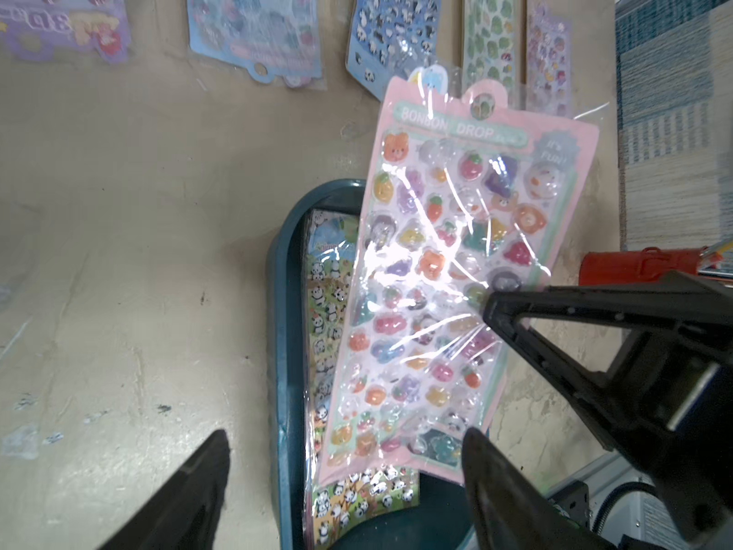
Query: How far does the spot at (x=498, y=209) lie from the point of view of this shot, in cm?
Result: 14.8
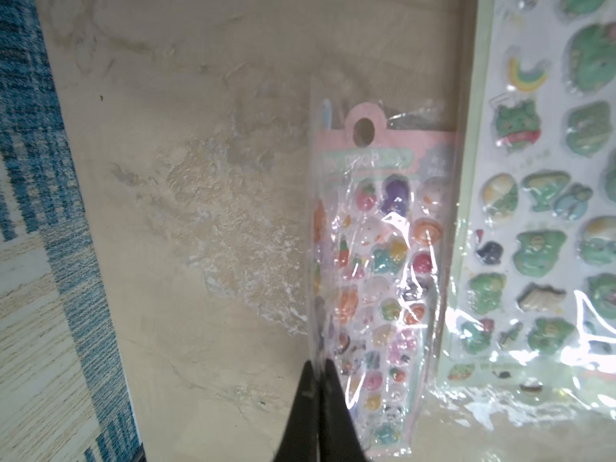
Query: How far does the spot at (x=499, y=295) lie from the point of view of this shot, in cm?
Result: 11.2
